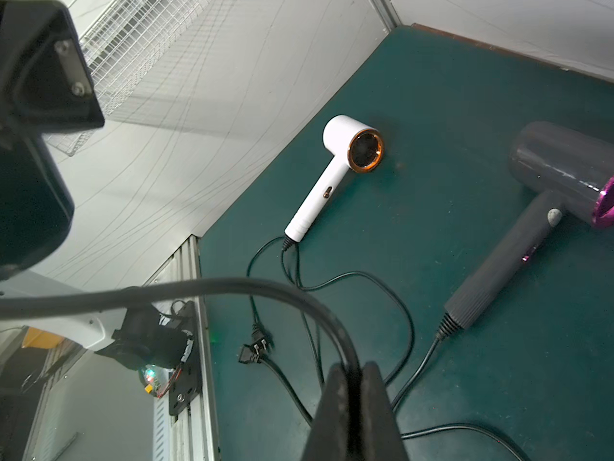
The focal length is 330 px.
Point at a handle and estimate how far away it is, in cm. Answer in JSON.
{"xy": [542, 214], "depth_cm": 35.0}
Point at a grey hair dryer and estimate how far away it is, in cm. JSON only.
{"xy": [587, 178], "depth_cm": 32.0}
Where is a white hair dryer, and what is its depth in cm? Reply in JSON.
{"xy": [352, 139], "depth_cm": 55.8}
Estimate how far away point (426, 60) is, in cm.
68.9
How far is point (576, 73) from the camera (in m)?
0.466
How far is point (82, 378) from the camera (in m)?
0.803
